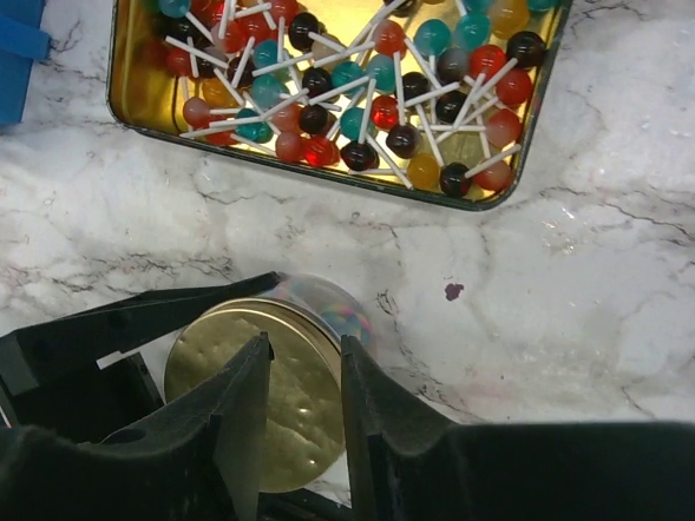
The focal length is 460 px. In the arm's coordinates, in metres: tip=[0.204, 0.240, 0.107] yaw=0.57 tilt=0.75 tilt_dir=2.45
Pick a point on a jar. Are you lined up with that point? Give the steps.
Jar: pixel (343, 312)
Going straight down, the gripper lands at: (361, 295)
Gap right in the picture: about -0.006 m
Gap up in the picture: about -0.006 m
Picture right, in the arm's axes = (cos(yaw), sin(yaw)) = (cos(0.57), sin(0.57)) = (0.842, 0.540)
Picture up, in the arm's axes = (-sin(yaw), cos(yaw)) = (-0.540, 0.842)
Move = gap right * picture right + gap up * picture up = -0.006 * (0.842, 0.540) + (-0.006) * (-0.540, 0.842) = (-0.002, -0.008) m
Goal = tip + move = (0.204, 0.240) + (-0.002, -0.008) = (0.202, 0.232) m
Length of the move = sqrt((-0.002)^2 + (-0.008)^2) = 0.008 m
Lined up (within 0.02 m)? 0.008 < 0.02, so yes
